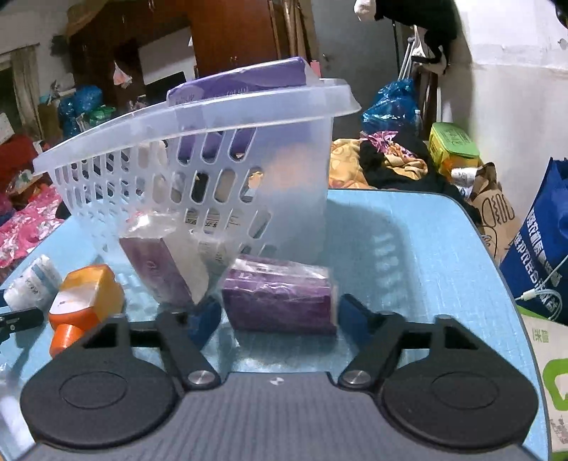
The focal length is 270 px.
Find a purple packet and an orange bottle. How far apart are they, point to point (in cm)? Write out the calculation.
Purple packet: at (280, 298), depth ≈ 12.8 cm
Orange bottle: at (85, 294), depth ≈ 14.4 cm
Gap in the image plane ≈ 13.5 cm
Depth gap = 14.4 - 12.8 = 1.6 cm
Distance = √(gap in the image plane² + depth gap²) = √(13.5² + 1.6²) = 13.6 cm
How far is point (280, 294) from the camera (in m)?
0.13
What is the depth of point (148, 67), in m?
2.44
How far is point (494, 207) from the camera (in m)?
0.65
